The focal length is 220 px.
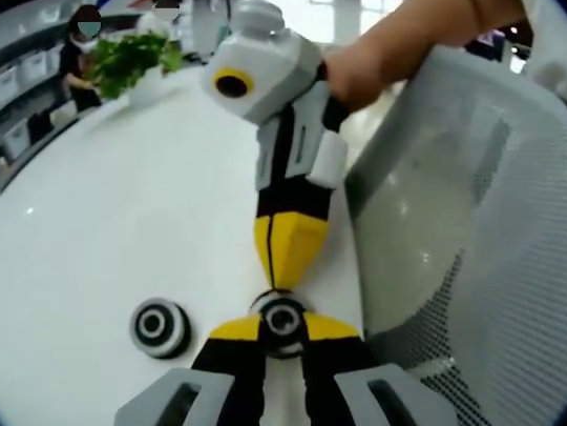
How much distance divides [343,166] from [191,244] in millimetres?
142

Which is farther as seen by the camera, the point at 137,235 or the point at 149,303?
the point at 137,235

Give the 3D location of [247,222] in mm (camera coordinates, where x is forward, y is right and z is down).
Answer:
(205, -33, 9)

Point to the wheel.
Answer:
(281, 318)

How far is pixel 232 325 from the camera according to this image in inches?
3.69

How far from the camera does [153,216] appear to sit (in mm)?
211

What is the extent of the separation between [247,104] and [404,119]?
16.5cm

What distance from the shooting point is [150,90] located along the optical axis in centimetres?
57.5

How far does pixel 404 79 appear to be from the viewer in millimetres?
181

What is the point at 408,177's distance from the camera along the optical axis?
195 millimetres

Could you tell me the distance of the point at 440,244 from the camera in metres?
0.15

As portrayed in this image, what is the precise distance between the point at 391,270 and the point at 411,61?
0.21m

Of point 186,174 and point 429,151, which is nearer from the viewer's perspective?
point 429,151

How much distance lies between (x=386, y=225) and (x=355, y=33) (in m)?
4.78

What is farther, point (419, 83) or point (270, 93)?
point (419, 83)

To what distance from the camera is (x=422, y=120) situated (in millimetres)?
176

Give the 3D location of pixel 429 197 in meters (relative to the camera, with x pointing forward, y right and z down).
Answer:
(0.167, 0.130, -0.014)

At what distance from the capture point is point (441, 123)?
0.15 meters
